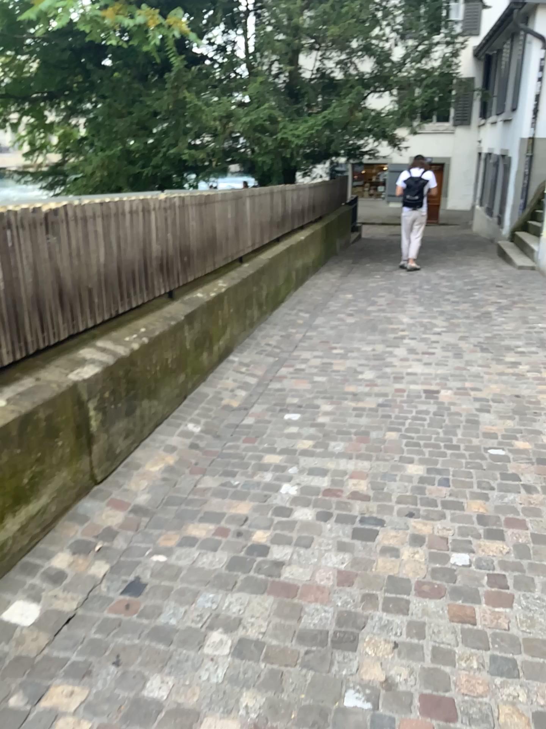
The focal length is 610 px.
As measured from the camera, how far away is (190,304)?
4.14 meters

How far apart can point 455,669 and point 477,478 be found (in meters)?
1.24

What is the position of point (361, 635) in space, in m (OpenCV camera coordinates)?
(0.28, 0.88, 1.92)

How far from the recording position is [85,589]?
2.16 m

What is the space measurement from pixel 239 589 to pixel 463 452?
60.9 inches

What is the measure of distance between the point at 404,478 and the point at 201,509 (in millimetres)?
977

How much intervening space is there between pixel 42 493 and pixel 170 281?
196 cm

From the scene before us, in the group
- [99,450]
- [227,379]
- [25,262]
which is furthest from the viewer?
[227,379]

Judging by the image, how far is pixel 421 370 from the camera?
4586mm

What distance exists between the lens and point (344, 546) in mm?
2389

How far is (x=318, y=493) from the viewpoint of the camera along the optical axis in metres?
2.82

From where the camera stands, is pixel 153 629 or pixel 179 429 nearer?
pixel 153 629

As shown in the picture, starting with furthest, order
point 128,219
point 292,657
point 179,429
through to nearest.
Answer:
point 179,429 > point 128,219 > point 292,657

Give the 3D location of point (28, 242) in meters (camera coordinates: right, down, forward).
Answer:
(-0.97, -0.46, 2.43)

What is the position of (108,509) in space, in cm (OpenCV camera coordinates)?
(-72, 67, 266)

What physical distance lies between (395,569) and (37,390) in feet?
5.06

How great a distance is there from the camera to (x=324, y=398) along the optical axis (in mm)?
4031

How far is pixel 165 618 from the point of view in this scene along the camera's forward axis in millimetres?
2020

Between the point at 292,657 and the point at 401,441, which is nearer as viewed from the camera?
the point at 292,657

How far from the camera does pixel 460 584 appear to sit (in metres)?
2.14

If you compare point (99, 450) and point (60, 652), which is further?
point (99, 450)

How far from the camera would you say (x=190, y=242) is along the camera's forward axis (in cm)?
439

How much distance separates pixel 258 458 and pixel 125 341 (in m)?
0.92
